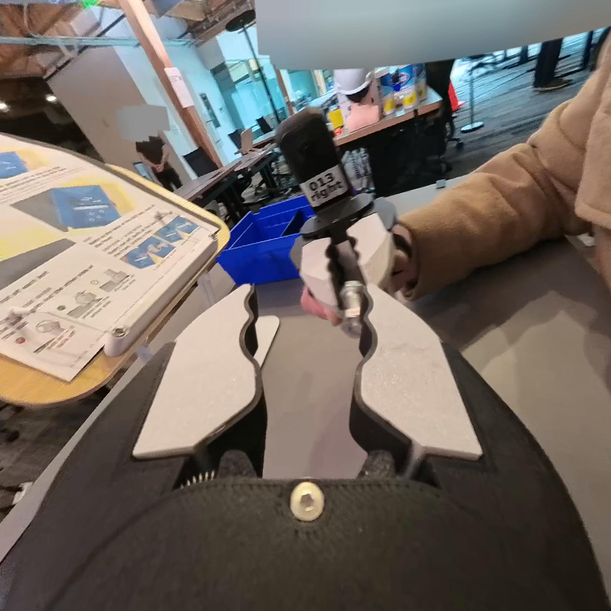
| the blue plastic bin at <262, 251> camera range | 54.6 centimetres. |
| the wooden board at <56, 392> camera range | 23.6 centimetres. |
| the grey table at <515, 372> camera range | 27.5 centimetres. |
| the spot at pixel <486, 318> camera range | 33.5 centimetres. |
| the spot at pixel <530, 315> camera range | 31.8 centimetres. |
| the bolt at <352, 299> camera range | 16.3 centimetres. |
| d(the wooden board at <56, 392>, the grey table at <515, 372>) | 42.5 centimetres. |
